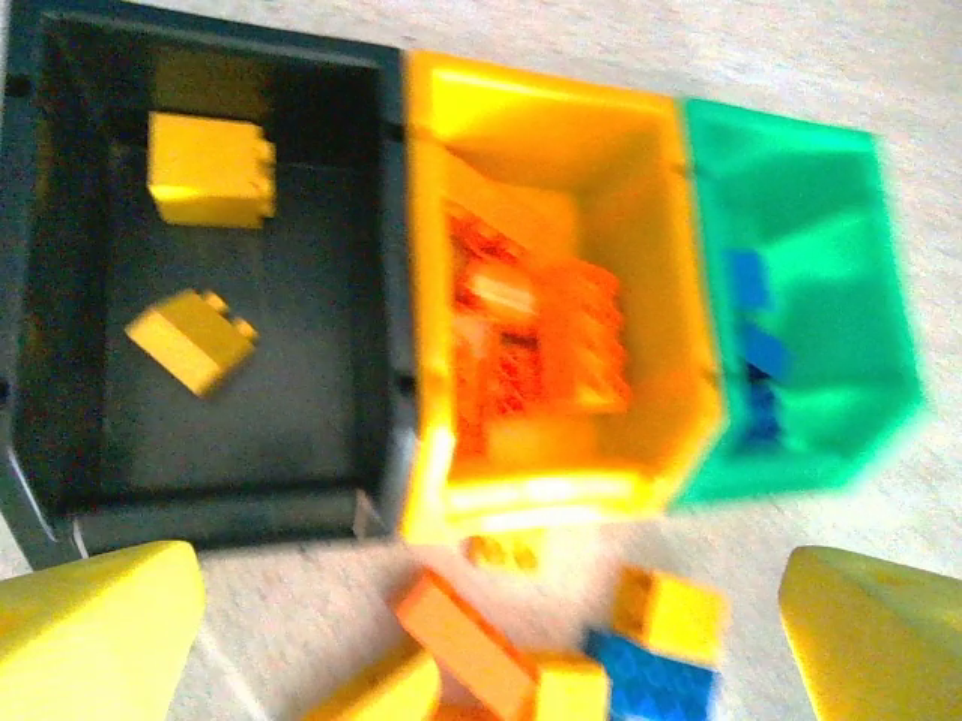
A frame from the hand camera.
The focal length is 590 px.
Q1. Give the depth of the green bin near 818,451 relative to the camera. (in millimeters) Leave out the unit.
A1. 294

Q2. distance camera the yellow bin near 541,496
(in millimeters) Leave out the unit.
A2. 239

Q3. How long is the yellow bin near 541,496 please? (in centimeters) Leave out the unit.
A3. 18.2

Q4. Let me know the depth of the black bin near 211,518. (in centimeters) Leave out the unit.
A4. 19.9

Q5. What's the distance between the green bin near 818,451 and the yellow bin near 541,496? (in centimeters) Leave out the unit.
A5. 15.7

